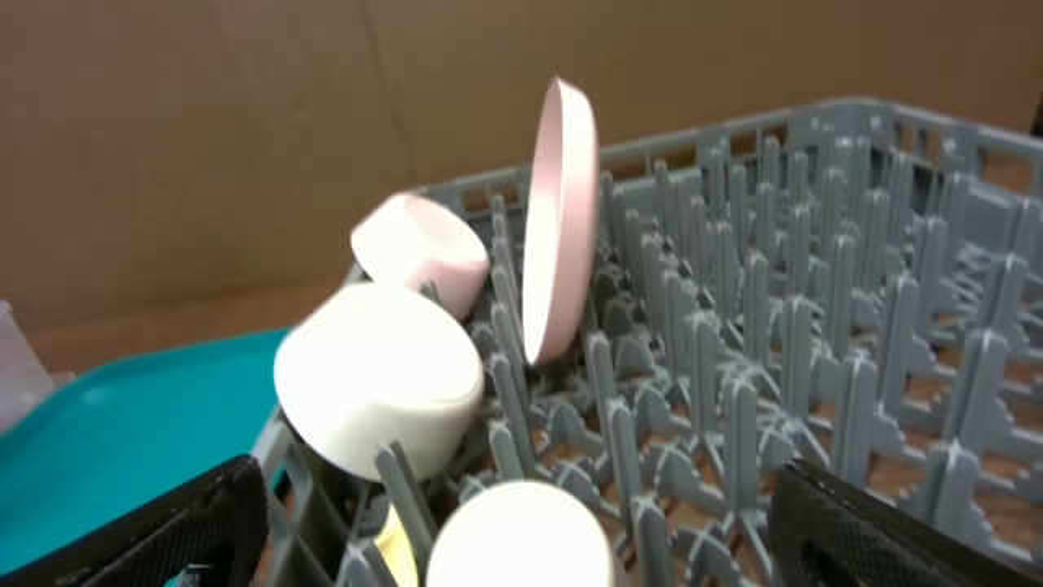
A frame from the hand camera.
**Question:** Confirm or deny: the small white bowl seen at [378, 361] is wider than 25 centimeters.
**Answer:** no

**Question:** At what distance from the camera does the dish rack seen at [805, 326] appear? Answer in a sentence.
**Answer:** That's 27.2 centimeters.

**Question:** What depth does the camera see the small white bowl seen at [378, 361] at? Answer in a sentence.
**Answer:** That's 26.7 centimeters.

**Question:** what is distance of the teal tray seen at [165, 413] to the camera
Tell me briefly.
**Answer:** 46.8 centimeters, roughly.

